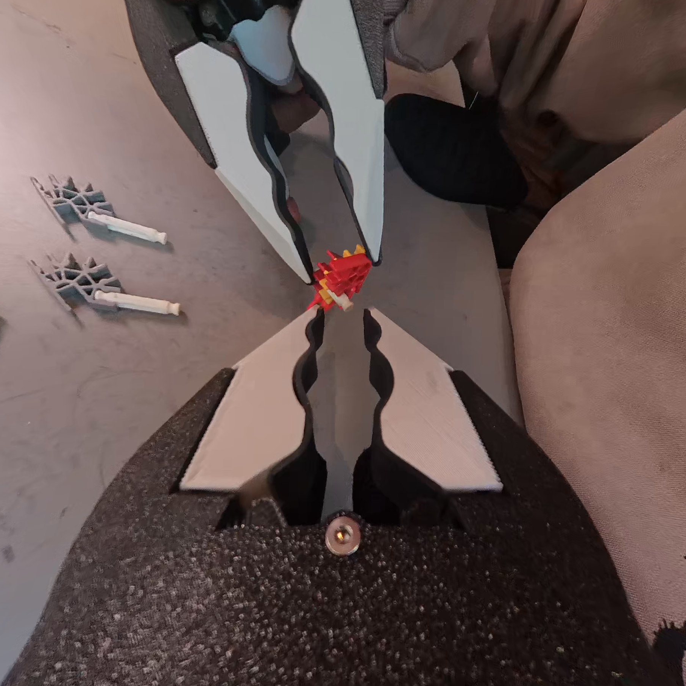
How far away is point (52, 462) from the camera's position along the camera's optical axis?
0.117 m

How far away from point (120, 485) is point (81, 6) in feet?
1.048

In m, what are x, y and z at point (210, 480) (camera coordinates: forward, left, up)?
(0.065, 0.028, -0.029)

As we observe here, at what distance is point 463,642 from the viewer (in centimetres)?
4.1

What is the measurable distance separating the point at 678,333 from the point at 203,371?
24.4 centimetres

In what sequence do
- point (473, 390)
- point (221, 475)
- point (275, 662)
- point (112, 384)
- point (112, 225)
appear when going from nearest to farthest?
point (275, 662)
point (221, 475)
point (473, 390)
point (112, 384)
point (112, 225)

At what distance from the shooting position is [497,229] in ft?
1.057

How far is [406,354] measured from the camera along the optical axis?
0.103 meters

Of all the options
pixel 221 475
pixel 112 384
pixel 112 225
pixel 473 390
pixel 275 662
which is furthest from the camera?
pixel 112 225

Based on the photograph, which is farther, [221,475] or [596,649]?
[221,475]

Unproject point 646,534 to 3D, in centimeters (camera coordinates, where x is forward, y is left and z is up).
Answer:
(14.5, -14.8, -9.3)

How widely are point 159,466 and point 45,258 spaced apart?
5.44 inches

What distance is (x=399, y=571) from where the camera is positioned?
0.048 meters

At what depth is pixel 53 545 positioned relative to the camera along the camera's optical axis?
4.28 inches

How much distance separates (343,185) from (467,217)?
0.671 ft

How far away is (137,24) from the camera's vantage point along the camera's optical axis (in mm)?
120

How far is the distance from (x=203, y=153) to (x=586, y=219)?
25.7 centimetres

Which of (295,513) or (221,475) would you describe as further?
(295,513)

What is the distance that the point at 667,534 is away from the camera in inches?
5.52

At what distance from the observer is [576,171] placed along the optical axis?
301 mm

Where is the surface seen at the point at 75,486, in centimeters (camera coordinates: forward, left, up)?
(11.7, 10.0, -5.4)

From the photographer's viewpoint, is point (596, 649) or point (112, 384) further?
point (112, 384)

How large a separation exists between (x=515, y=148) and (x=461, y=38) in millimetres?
145
